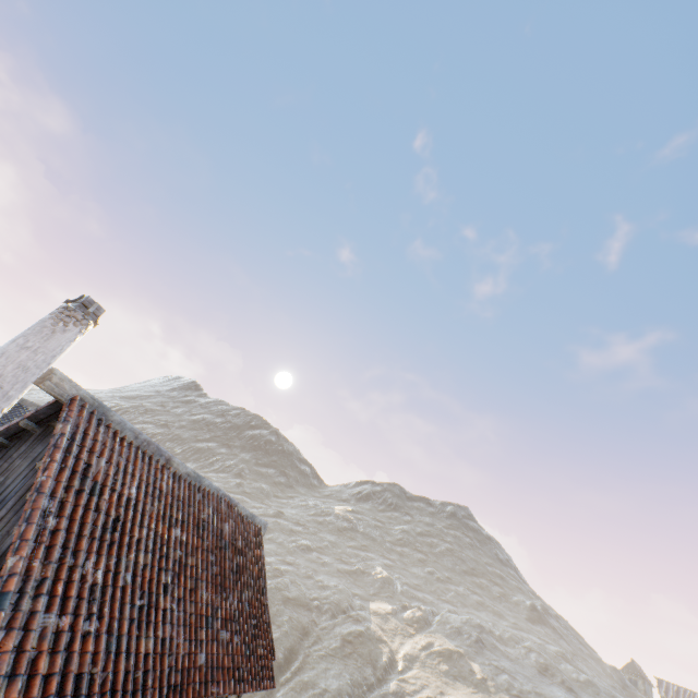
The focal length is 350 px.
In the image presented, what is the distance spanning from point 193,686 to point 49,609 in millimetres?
3287

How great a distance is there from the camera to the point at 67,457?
16.7 ft

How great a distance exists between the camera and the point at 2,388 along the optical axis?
6.59 m

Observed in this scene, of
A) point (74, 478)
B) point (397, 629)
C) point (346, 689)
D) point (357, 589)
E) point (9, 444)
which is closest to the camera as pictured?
point (74, 478)

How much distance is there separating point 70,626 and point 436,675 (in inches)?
1776

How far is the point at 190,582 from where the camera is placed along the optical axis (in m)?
6.82

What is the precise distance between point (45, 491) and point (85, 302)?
480cm

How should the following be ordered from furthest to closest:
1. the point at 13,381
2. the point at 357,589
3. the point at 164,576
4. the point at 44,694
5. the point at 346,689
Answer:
the point at 357,589
the point at 346,689
the point at 13,381
the point at 164,576
the point at 44,694

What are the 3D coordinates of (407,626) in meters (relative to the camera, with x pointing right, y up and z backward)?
(7.42, -35.29, -44.38)

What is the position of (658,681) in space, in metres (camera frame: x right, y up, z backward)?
(67.17, -72.14, -75.81)

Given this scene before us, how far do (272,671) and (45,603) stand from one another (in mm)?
6803

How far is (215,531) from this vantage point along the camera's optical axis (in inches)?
329

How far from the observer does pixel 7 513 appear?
15.5 feet

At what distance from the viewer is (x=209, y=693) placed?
20.1ft

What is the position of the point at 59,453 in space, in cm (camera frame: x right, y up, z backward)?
(-413, -148, -497)

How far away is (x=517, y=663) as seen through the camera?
4462 centimetres

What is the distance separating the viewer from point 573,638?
2960 inches

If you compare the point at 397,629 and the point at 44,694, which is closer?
the point at 44,694

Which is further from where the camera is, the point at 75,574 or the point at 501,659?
the point at 501,659

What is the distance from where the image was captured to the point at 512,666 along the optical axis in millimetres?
42625

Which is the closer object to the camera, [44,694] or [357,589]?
[44,694]

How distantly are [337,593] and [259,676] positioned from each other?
44.9 meters

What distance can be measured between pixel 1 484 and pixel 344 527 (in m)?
79.5
